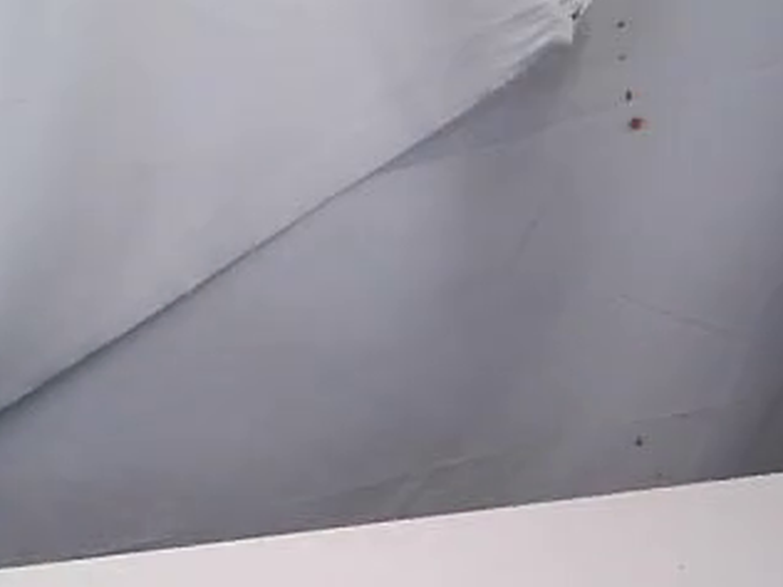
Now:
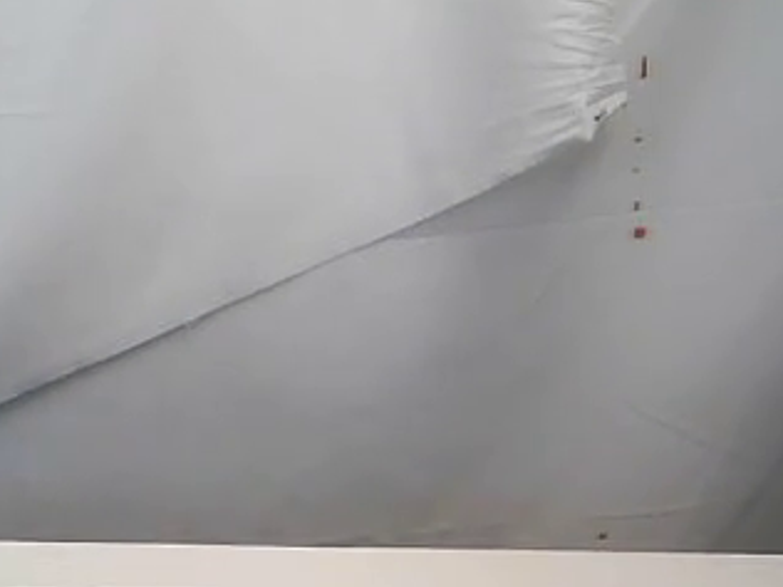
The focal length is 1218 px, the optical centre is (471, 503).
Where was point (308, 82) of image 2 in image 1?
[265, 26]
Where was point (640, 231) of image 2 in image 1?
[635, 122]
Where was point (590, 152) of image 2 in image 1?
[572, 50]
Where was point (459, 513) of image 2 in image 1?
[490, 440]
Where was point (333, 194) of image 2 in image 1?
[310, 139]
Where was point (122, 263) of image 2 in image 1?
[109, 244]
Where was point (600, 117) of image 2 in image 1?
[577, 14]
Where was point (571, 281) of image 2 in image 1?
[569, 190]
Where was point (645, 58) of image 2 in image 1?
out of view
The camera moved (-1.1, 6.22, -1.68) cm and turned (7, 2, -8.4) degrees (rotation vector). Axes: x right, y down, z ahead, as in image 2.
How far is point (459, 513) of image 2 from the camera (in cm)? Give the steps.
Same point in image 1: (490, 440)
Lens distortion: small
With the camera's turn undone = (490, 440) rotated by (-7, -2, 8.4) degrees = (446, 589)
Parallax in y = 589 - 513 = 76 px
Pixels from centre = 589 - 503 = 86 px
Depth = (focal length * move down - pixels from centre * move ahead) / parallax = (1218 * 6.22 - 86 * (-1.68)) / 76 = (7575.96 - (-144.48)) / 76 = 7720.44 / 76 = 101.6 cm
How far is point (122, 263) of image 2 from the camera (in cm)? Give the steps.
Same point in image 1: (109, 244)
Lens distortion: small
With the camera's turn undone = (109, 244) rotated by (-7, -2, 8.4) degrees = (101, 342)
Parallax in y = 342 - 263 = 79 px
Pixels from centre = 342 - 503 = -161 px
Depth = (focal length * move down - pixels from centre * move ahead) / parallax = (1218 * 6.22 - (-161) * (-1.68)) / 79 = (7575.96 - 270.48) / 79 = 7305.48 / 79 = 92.5 cm
